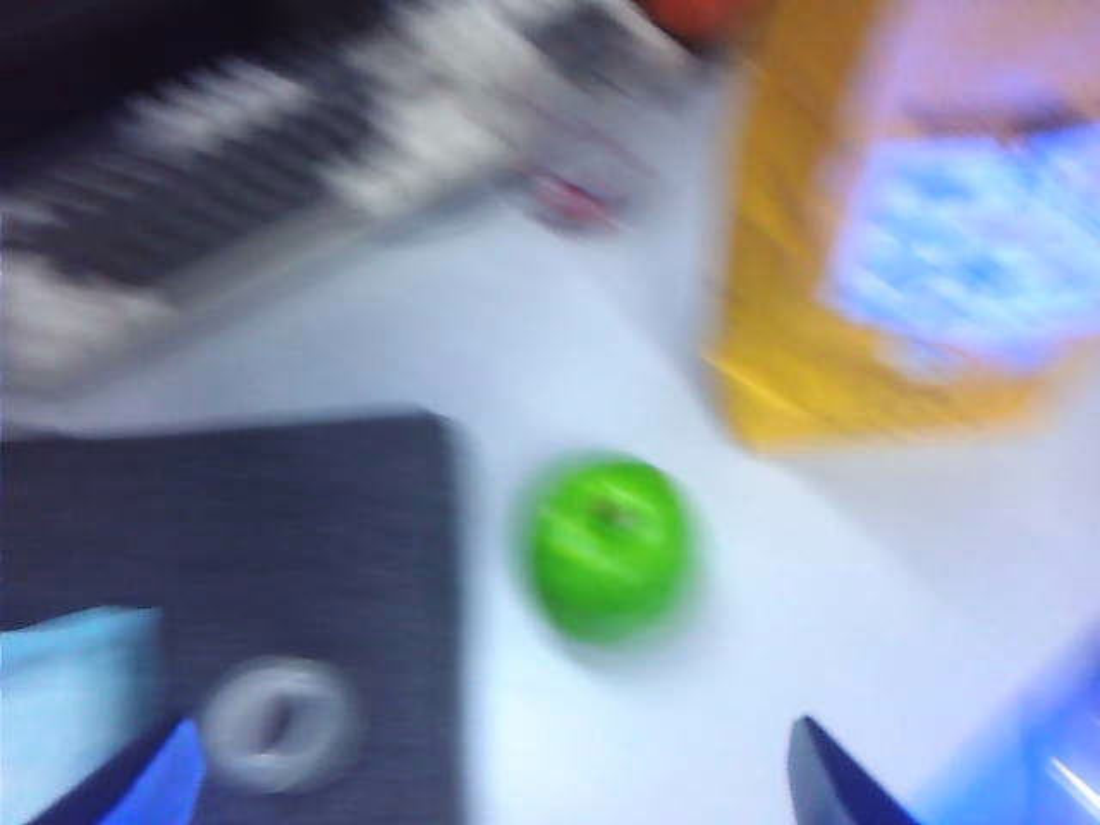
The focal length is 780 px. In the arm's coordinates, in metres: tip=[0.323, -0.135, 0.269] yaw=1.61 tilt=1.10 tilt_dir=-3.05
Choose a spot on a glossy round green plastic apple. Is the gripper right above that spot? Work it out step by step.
Glossy round green plastic apple: at (609, 537)
Spot straight below the gripper: below the image
Gap right in the image ≈ 0.009 m
Gap up in the image ≈ 0.107 m
Image right, in the arm's axes = (cos(yaw), sin(yaw)) = (cos(1.61), sin(1.61)) = (-0.039, 0.999)
Image up, in the arm's axes = (-sin(yaw), cos(yaw)) = (-0.999, -0.039)
Move = gap right * image right + gap up * image up = 0.009 * (-0.039, 0.999) + 0.107 * (-0.999, -0.039) = (-0.107, 0.005) m
Target = tip + move = (0.323, -0.135) + (-0.107, 0.005) = (0.216, -0.130) m
Distance to move = sqrt((-0.107)^2 + 0.005^2) = 0.107 m
Lined up (within 0.02 m)? 0.107 >= 0.02, so no
